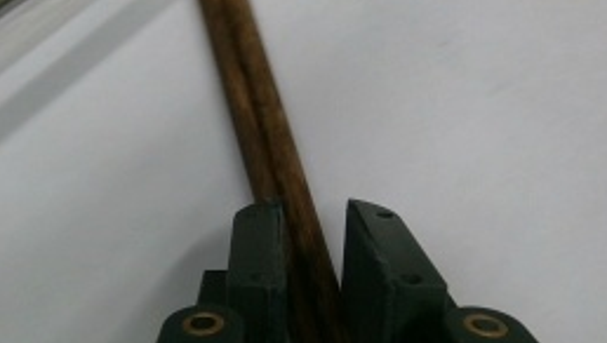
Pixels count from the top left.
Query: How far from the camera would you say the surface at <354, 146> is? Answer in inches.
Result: 5.0 in, roughly.
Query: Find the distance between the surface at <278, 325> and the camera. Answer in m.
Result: 0.073 m, roughly.
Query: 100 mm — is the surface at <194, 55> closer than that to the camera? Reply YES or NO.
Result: NO
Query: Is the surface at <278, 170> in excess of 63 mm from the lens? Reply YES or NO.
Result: YES
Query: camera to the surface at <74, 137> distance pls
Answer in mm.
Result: About 128 mm.
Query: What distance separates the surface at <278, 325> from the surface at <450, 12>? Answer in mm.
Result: Roughly 105 mm.
